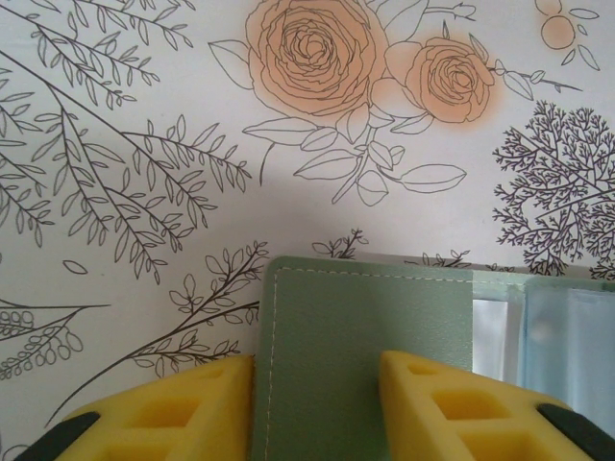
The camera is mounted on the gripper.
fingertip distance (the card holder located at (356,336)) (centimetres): 1.3
